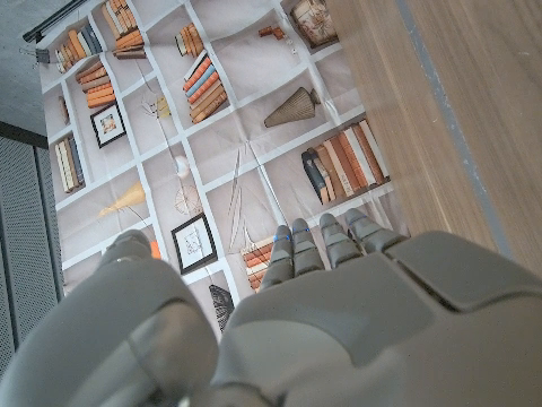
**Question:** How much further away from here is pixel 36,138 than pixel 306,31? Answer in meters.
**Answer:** 0.813

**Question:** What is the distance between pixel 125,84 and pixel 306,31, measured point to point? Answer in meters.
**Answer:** 0.519

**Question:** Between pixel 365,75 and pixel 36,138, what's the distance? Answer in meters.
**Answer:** 1.761

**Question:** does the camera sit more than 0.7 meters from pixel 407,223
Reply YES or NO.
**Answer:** NO

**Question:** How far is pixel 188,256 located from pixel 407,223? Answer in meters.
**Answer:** 0.489

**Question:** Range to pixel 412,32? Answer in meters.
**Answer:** 0.296

